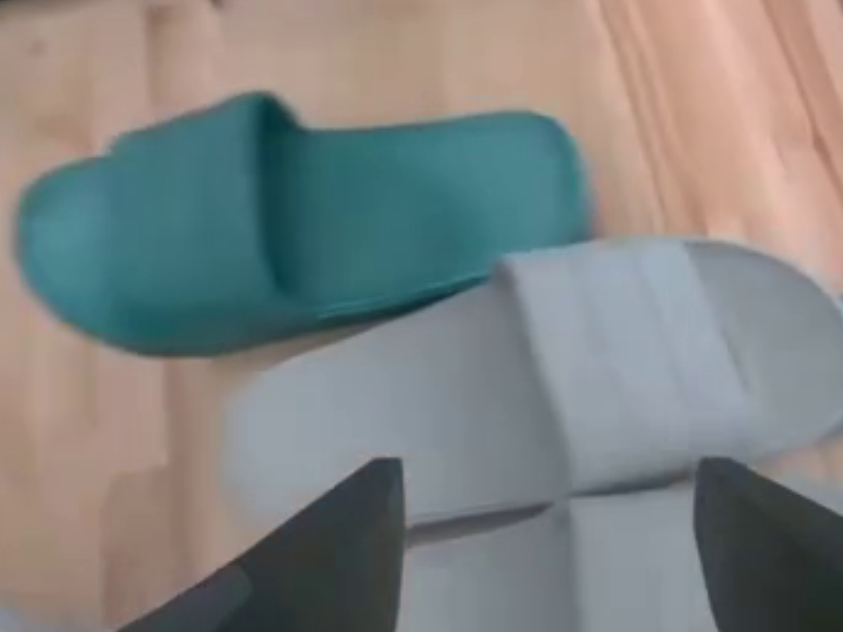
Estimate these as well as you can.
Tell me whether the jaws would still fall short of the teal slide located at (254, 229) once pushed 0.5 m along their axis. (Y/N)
N.
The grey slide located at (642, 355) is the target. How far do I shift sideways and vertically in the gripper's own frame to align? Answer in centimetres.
Right: 4.7 cm; down: 4.9 cm.
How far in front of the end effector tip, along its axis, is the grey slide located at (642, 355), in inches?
About 6.9 in.
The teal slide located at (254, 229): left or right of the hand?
Left.
